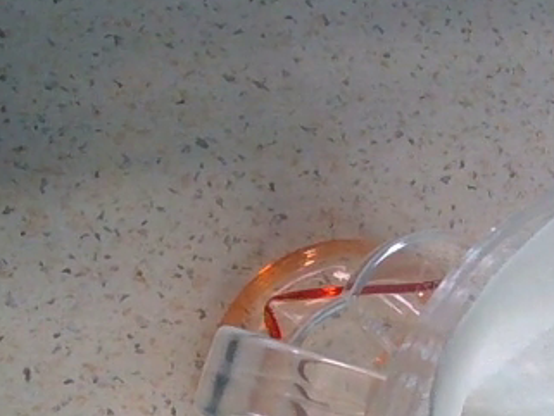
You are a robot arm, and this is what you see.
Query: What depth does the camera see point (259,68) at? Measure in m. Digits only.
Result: 0.257
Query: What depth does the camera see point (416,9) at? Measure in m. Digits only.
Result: 0.274
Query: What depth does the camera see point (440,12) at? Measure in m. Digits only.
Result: 0.276
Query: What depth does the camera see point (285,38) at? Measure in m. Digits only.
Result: 0.260
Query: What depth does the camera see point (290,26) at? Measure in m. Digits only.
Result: 0.261
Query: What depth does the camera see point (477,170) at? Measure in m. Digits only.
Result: 0.272
